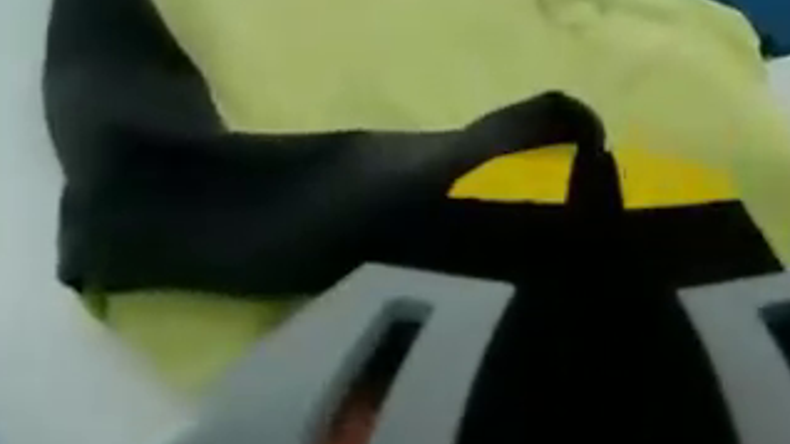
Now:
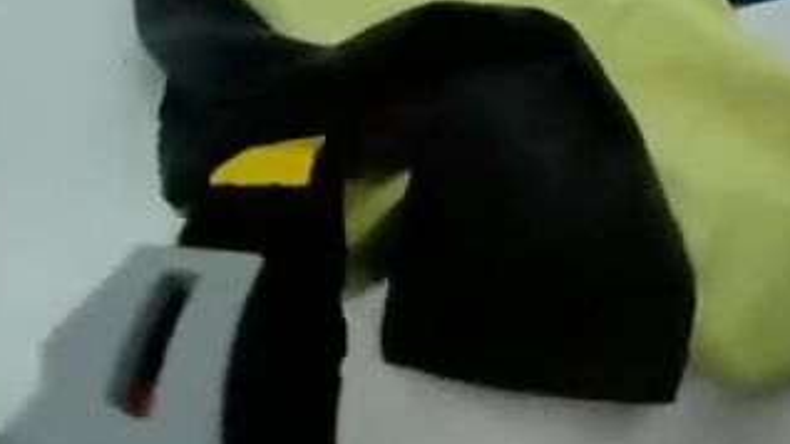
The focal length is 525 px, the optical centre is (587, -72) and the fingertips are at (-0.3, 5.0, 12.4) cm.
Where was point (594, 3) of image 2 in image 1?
[609, 55]
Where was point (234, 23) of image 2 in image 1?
[149, 72]
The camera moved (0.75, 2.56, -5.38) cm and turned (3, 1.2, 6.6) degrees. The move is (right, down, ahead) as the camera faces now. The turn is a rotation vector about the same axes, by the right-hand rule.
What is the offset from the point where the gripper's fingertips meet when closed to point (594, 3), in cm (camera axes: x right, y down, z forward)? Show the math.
Same point in image 1: (609, 55)
Lens distortion: small
Without the rotation = (609, 55) rotated by (-3, -1.2, -6.6) degrees = (614, 81)
Parallax in y = 81 - 3 = 78 px
Pixels from centre = 81 - (-72) = 153 px
Depth = (focal length * move down - pixels from centre * move ahead) / parallax = (525 * 2.56 - 153 * (-5.38)) / 78 = (1344 - (-823.14)) / 78 = 2167.14 / 78 = 27.8 cm
Right of the camera = (x - centre x) * depth / focal length = (594 - 587) * 27.8 / 525 = 0.4 cm
Down from the camera = (y - centre y) * depth / focal length = (3 - (-72)) * 27.8 / 525 = 4.0 cm
Offset = (right, down, depth) - fingertips = (0.4, 4.0, 27.8) - (-0.3, 5.0, 12.4) = (0.7, -1.0, 15.4) cm
Between the fingers? no
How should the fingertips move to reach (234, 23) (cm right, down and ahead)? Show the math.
Same point in image 1: (149, 72)
Lens distortion: too large to triangulate
Depth ≈ 15.7 cm
Right of the camera ≈ -12.8 cm
Down from the camera ≈ 3.5 cm
Offset = (right, down, depth) - fingertips = (-12.8, 3.5, 15.7) - (-0.3, 5.0, 12.4) = (-12.5, -1.5, 3.3) cm
Between the fingers? no
